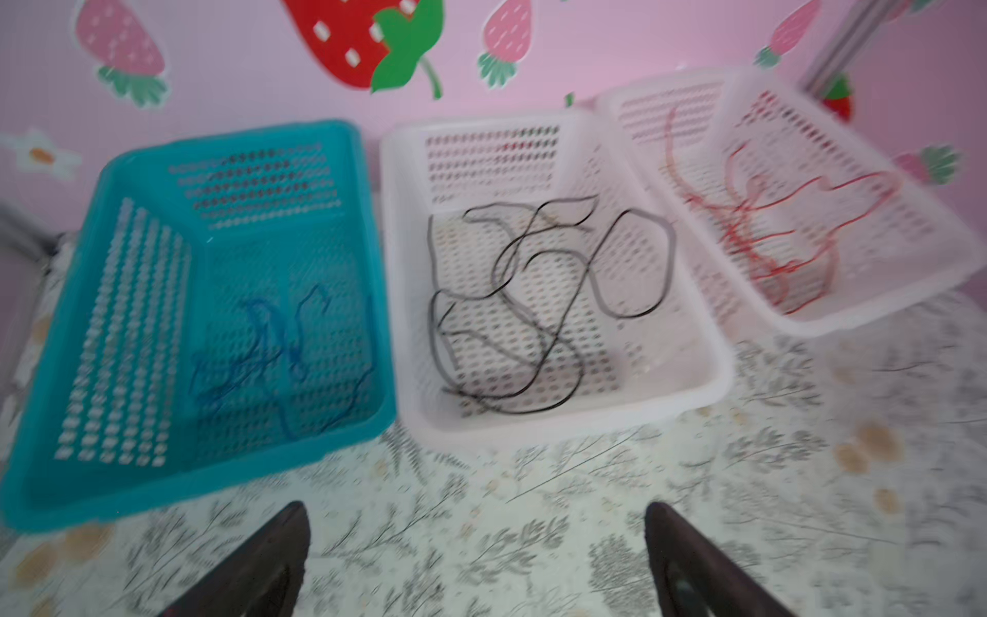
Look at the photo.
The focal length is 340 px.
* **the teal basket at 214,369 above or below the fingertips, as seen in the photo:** Above
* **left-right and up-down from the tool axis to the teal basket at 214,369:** Left: 27.7cm, down: 11.6cm
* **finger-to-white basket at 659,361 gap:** 28.7cm
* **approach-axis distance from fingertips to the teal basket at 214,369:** 25.0cm
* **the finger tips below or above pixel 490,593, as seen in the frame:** Above
